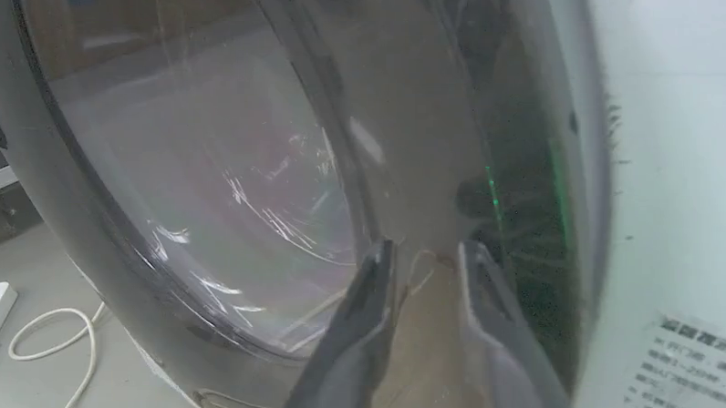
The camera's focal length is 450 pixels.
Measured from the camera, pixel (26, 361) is 78.9 cm away.
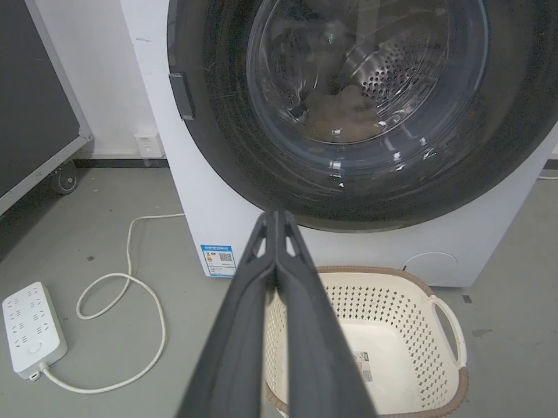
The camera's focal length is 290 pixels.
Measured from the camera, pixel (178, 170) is 49.9 cm away.
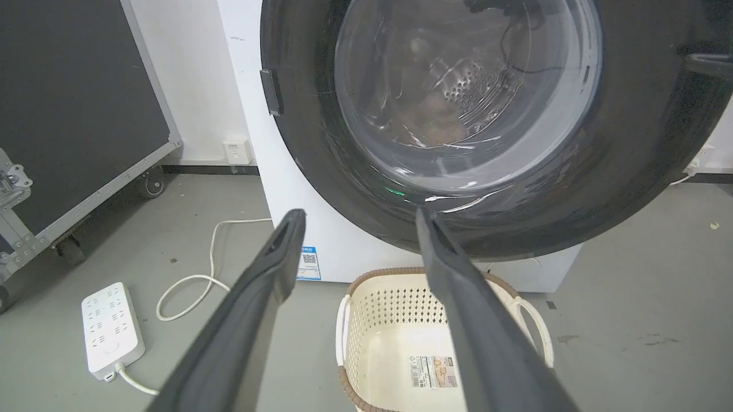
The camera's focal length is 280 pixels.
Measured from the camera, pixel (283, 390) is 50.3 cm away.
